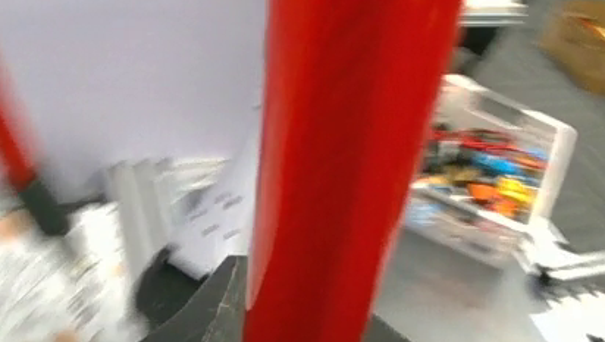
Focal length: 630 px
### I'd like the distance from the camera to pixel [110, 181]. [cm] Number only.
81.8

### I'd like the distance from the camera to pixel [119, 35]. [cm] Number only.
73.0

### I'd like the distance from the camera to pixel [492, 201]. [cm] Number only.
88.7

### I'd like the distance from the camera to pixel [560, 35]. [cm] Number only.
327.4

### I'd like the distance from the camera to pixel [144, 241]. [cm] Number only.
75.2

